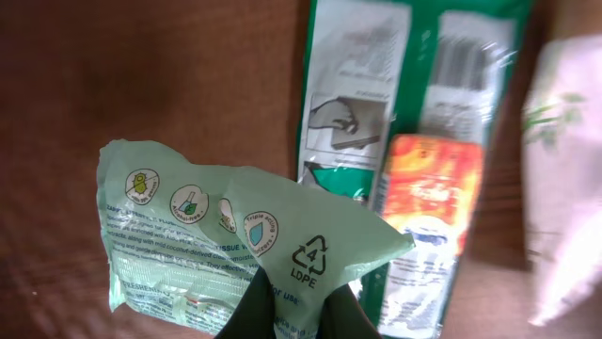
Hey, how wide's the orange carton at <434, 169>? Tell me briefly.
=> The orange carton at <434, 169> measures 5.7 cm across.
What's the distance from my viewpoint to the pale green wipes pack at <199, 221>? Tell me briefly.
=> The pale green wipes pack at <199, 221> is at a depth of 9.9 cm.
